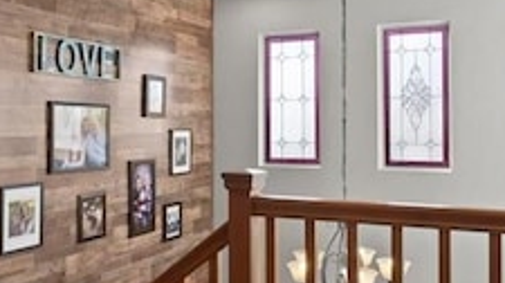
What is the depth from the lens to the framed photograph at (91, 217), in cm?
461.7
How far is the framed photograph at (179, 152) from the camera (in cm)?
575.0
